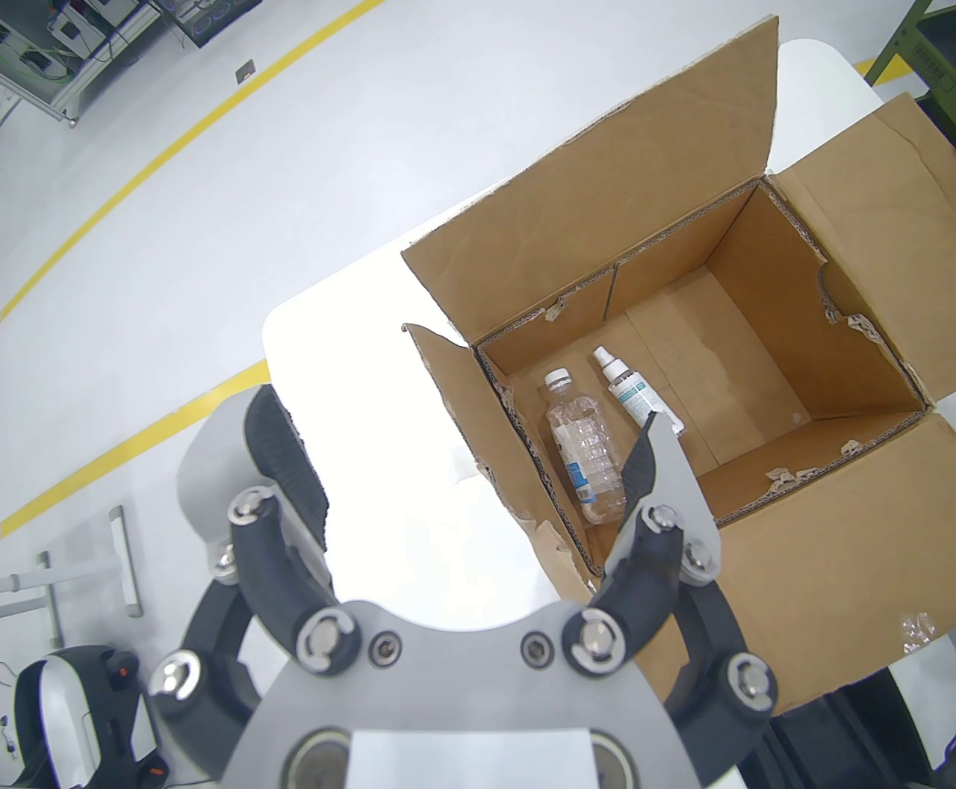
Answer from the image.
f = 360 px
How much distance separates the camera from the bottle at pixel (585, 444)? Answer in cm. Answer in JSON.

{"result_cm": 41.0}

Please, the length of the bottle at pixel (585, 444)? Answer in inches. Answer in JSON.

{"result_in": 7.3}

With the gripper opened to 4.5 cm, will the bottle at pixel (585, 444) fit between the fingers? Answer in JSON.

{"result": false}

